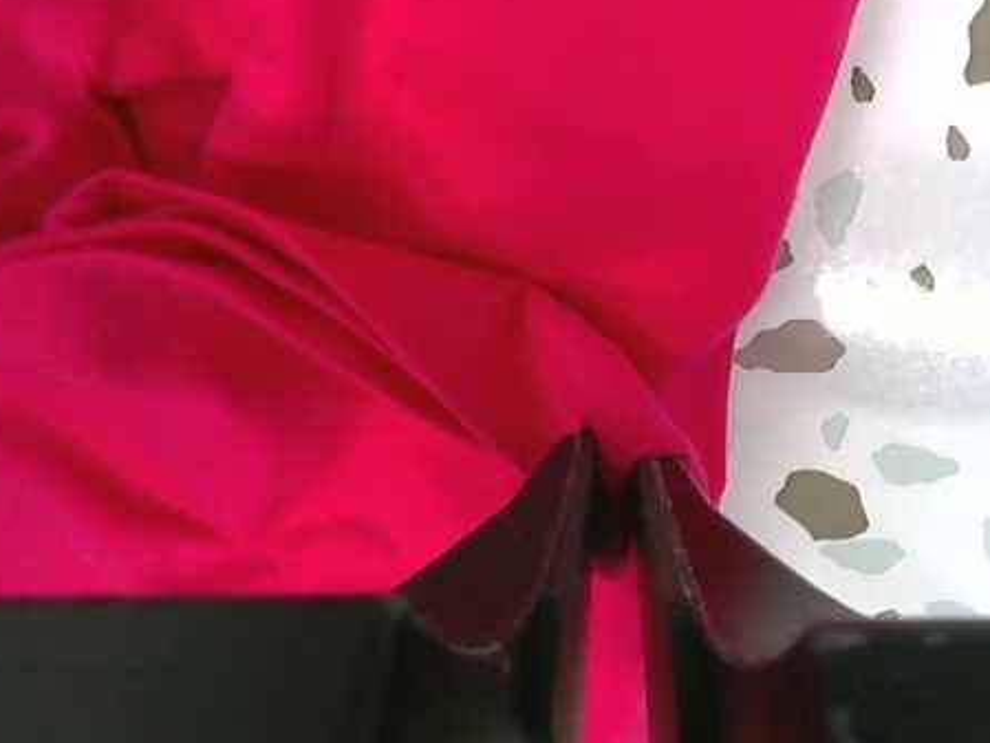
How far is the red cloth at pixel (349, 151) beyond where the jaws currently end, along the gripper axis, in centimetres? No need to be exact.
Around 4cm forward.

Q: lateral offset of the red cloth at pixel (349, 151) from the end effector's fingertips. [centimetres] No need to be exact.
Looks like 5cm to the left.

